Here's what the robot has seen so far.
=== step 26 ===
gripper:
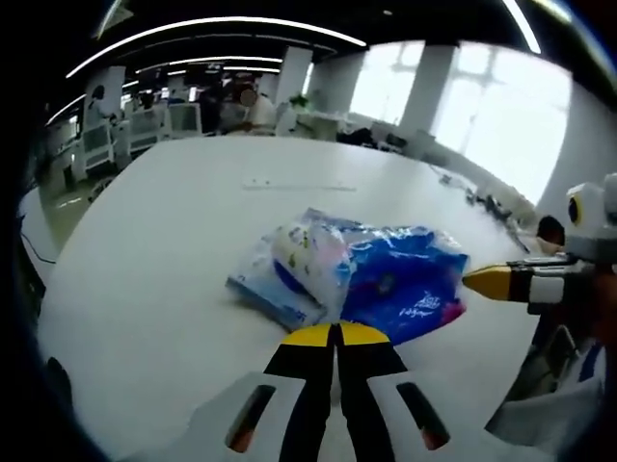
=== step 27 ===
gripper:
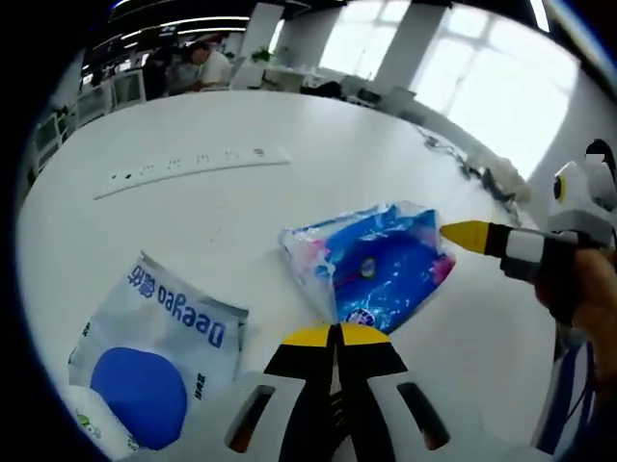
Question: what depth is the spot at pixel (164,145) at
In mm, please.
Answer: Roughly 224 millimetres.

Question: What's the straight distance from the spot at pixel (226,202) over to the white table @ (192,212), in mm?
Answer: Roughly 36 millimetres.

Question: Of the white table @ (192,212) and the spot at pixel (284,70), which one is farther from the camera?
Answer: The spot at pixel (284,70).

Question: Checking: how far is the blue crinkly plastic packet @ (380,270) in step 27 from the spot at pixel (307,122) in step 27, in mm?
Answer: Roughly 409 millimetres.

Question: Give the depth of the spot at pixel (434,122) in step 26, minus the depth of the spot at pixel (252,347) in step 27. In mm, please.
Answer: 2126 millimetres.

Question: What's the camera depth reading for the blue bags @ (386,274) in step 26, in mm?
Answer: Roughly 138 millimetres.

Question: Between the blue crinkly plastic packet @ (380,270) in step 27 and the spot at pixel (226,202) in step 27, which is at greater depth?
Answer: The spot at pixel (226,202) in step 27.

